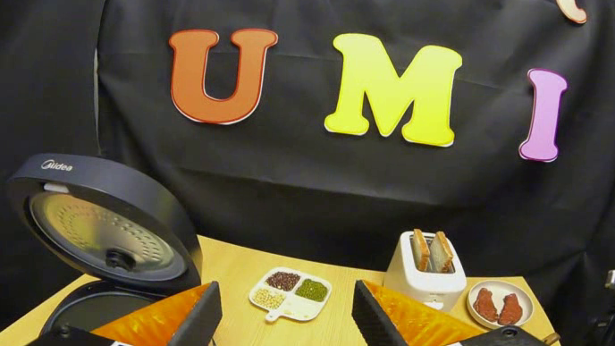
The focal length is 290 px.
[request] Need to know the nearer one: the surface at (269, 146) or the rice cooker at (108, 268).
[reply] The rice cooker at (108, 268).
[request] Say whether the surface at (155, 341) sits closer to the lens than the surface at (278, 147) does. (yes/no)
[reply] Yes.
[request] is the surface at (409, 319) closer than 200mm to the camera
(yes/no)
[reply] Yes.
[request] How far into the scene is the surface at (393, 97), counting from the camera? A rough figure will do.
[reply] About 673mm.
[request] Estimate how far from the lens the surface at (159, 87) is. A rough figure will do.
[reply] About 715mm.
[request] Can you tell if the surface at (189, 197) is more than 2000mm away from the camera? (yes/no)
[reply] No.
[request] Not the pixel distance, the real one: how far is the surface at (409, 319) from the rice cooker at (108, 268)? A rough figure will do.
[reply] About 372mm.
